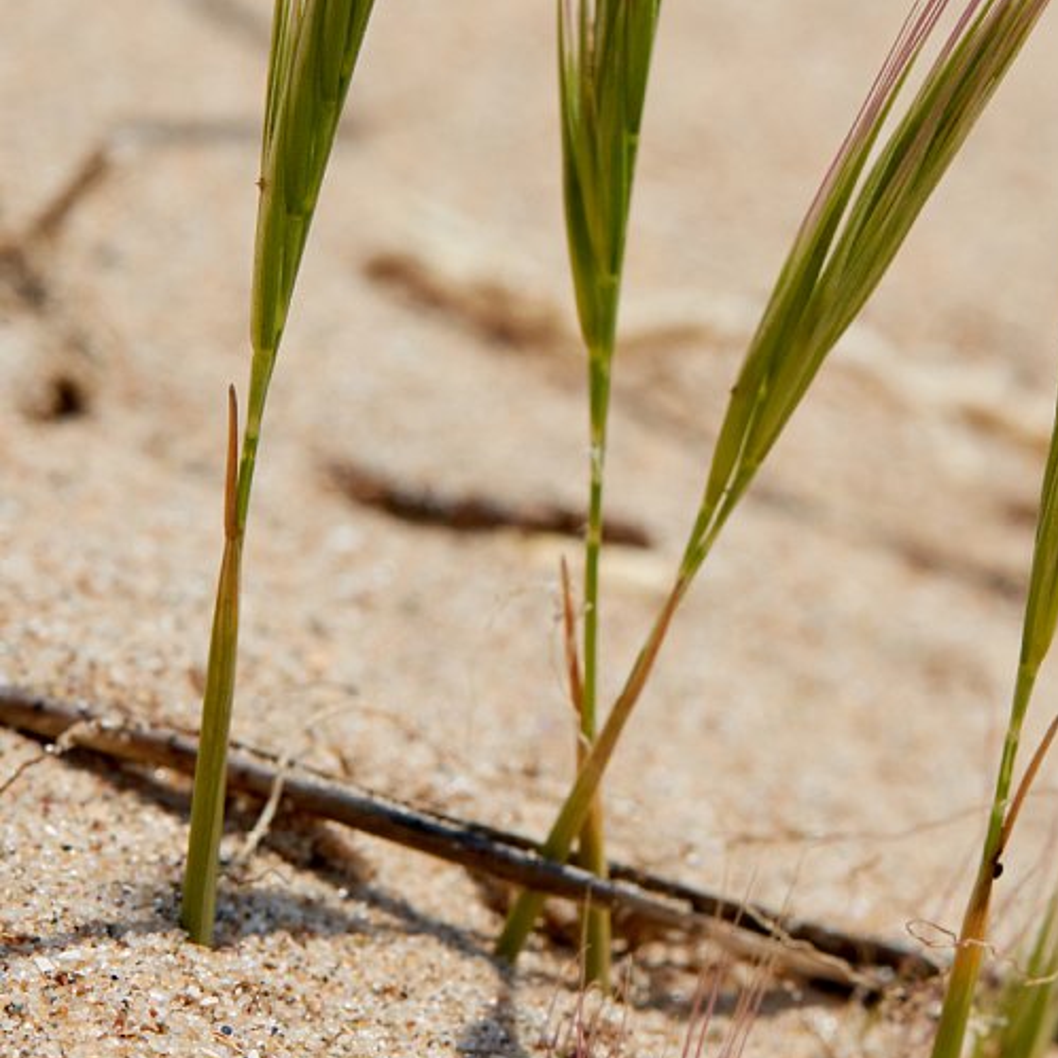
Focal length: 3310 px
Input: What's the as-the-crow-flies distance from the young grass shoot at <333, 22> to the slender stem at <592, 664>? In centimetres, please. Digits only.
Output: 4.6
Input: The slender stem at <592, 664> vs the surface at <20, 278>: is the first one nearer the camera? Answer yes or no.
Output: yes
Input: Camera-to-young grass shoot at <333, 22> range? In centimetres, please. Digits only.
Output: 19.2
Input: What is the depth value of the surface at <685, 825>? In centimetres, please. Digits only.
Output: 25.4
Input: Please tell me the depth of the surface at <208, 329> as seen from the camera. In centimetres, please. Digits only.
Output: 30.4
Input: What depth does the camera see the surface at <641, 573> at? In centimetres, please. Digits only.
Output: 29.6
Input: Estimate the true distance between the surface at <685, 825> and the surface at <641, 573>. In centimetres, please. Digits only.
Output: 4.5
